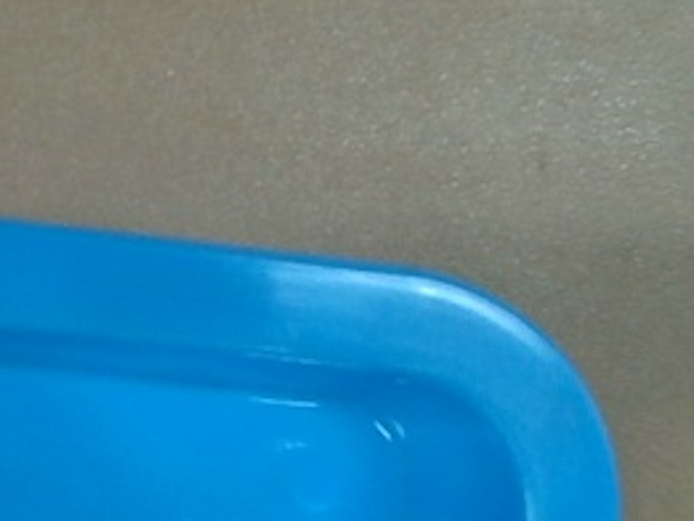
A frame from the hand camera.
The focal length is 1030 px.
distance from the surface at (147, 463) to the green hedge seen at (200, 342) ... no green hedge in this image
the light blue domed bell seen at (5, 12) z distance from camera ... no light blue domed bell visible
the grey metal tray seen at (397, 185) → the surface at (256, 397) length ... can't see any grey metal tray
